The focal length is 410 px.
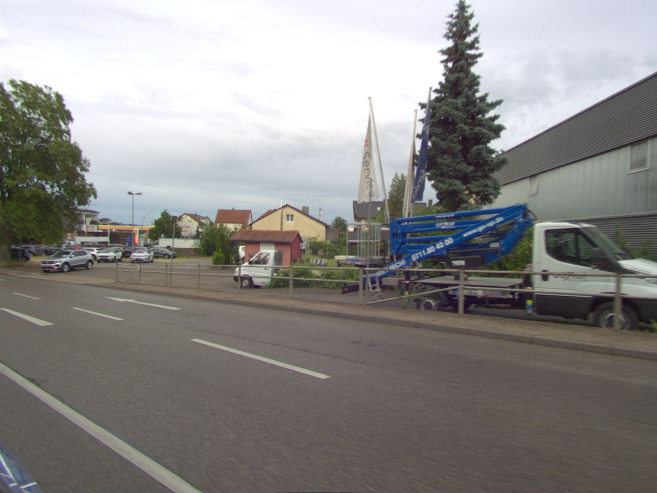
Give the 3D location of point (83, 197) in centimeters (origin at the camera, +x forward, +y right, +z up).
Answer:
(3598, -2175, 423)

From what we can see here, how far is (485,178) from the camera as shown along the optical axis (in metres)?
16.8

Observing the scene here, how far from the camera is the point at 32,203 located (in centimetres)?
3365

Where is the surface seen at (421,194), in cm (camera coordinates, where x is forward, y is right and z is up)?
(1633, 371, 199)

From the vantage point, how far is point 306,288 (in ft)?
62.1

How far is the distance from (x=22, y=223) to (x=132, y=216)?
43.1 feet

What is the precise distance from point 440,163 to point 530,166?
7.81 meters

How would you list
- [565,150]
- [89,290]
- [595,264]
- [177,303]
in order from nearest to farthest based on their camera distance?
1. [595,264]
2. [177,303]
3. [89,290]
4. [565,150]

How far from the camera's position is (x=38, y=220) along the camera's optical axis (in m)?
33.3

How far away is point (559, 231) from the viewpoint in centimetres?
826

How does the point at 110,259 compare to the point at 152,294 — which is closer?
the point at 152,294

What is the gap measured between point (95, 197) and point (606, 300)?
126 ft

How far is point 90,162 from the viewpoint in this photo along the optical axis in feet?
117

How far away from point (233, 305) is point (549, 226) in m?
7.88

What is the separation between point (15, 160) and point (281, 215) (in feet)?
118

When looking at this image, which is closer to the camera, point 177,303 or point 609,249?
point 609,249

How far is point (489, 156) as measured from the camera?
16261mm

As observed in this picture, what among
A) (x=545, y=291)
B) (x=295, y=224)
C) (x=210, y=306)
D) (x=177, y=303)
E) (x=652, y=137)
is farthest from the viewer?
(x=295, y=224)

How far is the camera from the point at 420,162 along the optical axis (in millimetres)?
16069

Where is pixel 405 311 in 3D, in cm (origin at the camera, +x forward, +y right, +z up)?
(987, 186, -150)

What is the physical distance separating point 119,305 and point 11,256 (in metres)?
32.2

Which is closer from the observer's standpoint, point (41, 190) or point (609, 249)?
point (609, 249)

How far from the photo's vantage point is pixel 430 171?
55.4 feet
